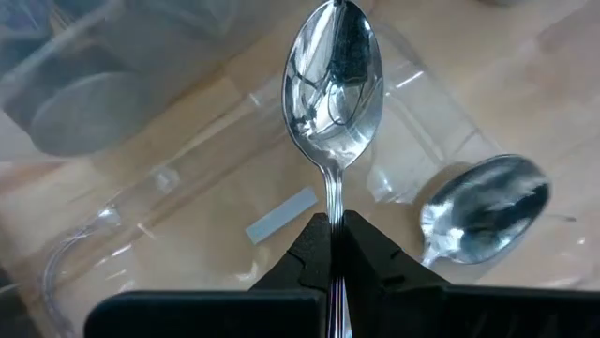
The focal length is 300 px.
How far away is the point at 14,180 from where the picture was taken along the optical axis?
0.15 meters

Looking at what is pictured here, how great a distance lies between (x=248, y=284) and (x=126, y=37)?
0.396ft

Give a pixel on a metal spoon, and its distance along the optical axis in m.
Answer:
(335, 85), 0.111 m

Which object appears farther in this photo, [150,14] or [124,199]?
[124,199]

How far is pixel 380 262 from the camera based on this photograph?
68mm

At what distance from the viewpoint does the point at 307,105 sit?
11.4 centimetres

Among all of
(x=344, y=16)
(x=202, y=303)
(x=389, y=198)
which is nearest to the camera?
(x=202, y=303)

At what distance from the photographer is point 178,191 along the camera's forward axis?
0.15 meters

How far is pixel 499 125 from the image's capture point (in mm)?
157

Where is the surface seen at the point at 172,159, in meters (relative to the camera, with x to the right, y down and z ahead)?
(-0.066, -0.006, 0.153)

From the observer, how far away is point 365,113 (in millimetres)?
112

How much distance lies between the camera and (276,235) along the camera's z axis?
15.1 centimetres

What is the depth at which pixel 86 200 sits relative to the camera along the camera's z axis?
0.15 metres

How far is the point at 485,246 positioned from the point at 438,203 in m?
0.03

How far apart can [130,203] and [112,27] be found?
3.24 inches

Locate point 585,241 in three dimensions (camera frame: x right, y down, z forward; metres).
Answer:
(0.145, 0.036, 0.155)

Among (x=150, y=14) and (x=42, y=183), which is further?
(x=42, y=183)

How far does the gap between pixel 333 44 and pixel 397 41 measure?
0.217 feet
